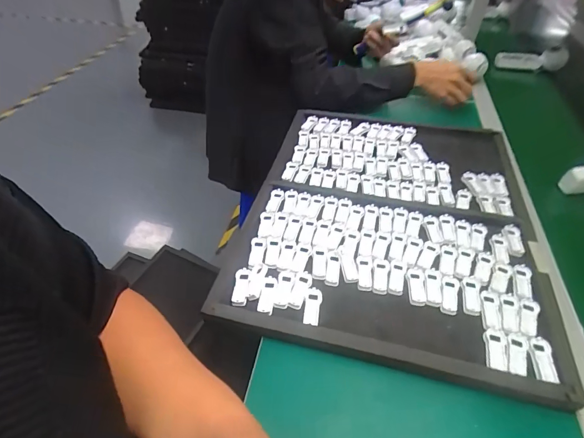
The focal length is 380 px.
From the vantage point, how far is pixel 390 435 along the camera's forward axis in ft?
1.28

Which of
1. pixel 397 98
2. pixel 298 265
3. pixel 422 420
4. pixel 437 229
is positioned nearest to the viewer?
pixel 422 420

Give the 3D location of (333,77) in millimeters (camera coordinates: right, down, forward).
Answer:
(96, -332, 886)

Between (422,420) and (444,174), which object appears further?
(444,174)

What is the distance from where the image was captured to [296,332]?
17.91 inches

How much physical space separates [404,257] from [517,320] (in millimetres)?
153

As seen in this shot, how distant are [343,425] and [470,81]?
78.8cm

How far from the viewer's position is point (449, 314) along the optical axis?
48.6 cm

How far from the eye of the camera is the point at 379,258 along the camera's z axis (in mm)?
548

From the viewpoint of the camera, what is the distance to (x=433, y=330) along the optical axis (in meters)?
0.48

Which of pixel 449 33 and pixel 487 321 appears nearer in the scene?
pixel 487 321

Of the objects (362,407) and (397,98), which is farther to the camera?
(397,98)

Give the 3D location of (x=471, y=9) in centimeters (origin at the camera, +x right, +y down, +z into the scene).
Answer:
(52.0, -60.8, 111.4)

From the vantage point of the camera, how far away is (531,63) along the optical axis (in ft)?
3.48

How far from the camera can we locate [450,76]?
0.84 meters

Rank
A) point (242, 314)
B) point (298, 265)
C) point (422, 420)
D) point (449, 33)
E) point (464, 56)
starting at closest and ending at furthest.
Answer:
point (422, 420) < point (242, 314) < point (298, 265) < point (464, 56) < point (449, 33)

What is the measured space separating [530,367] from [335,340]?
0.716 feet

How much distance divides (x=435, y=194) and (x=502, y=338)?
10.41 inches

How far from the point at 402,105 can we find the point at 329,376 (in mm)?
674

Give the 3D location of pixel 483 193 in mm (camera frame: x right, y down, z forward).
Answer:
(322, -44, 649)

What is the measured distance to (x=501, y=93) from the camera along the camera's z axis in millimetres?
1099

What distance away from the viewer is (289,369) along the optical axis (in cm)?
44.2

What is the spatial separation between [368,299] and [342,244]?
94 millimetres
